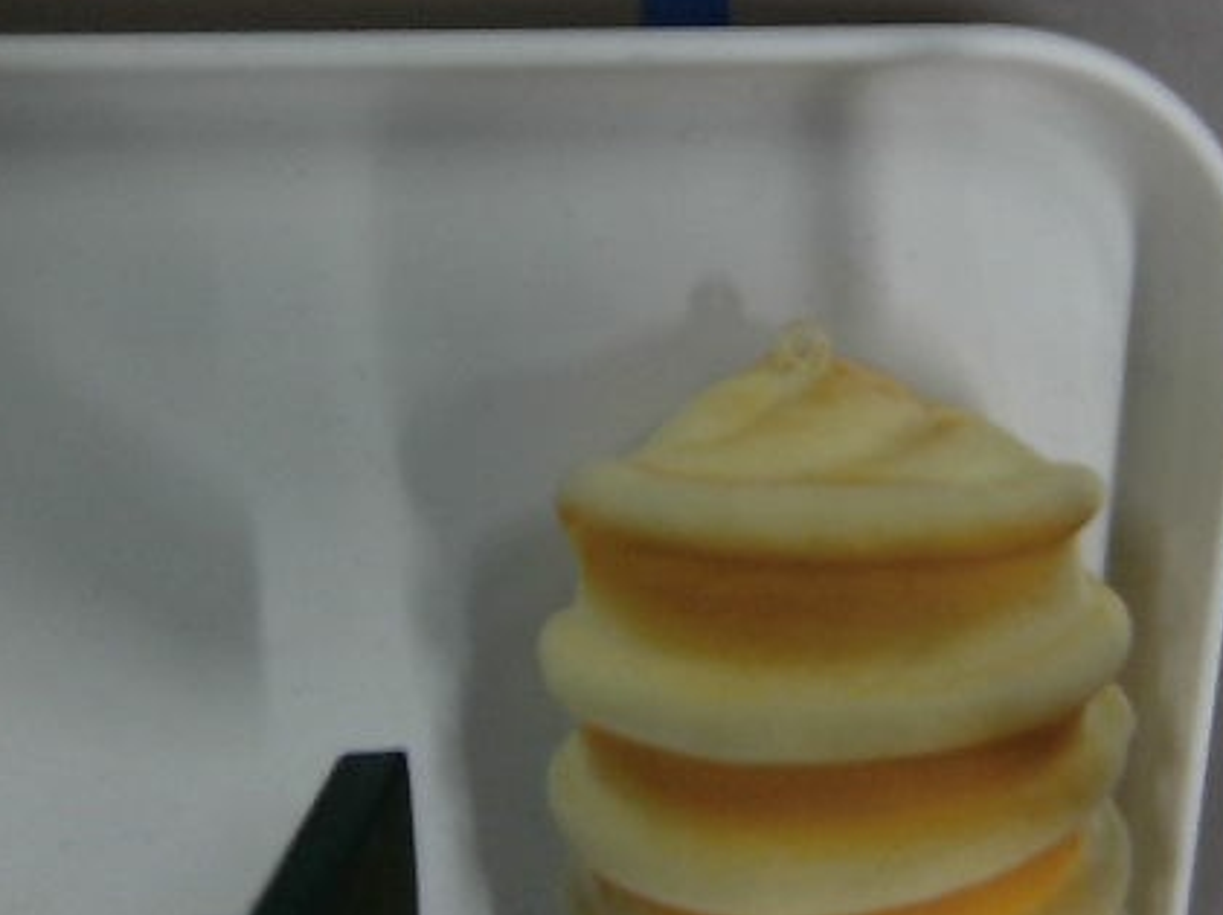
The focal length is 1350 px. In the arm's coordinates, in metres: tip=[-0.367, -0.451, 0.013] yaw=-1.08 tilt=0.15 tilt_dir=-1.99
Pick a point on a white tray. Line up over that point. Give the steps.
White tray: at (201, 352)
Spot straight below the gripper: (814, 773)
Gap right in the image ≈ -0.069 m
Gap up in the image ≈ 0.052 m
Image right, in the arm's axes = (cos(yaw), sin(yaw)) = (cos(-1.08), sin(-1.08)) = (0.471, -0.882)
Image up, in the arm's axes = (-sin(yaw), cos(yaw)) = (0.882, 0.471)
Move = gap right * image right + gap up * image up = -0.069 * (0.471, -0.882) + 0.052 * (0.882, 0.471) = (0.013, 0.085) m
New position = tip + move = (-0.367, -0.451) + (0.013, 0.085) = (-0.354, -0.366) m
Distance to move = sqrt(0.013^2 + 0.085^2) = 0.086 m
Already lined up (within 0.02 m)? 0.086 >= 0.02, so no
